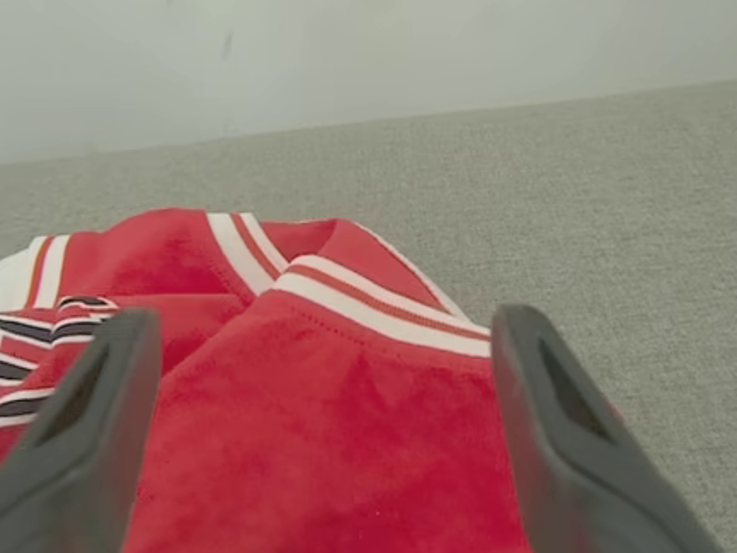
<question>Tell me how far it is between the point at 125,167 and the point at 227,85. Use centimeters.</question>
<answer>The distance is about 18.7 cm.</answer>
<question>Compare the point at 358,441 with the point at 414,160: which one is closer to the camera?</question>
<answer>Should be the point at 358,441.</answer>
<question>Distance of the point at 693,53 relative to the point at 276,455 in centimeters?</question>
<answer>Looks like 47.1 cm.</answer>
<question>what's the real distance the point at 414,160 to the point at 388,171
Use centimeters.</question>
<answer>roughly 1.5 cm</answer>
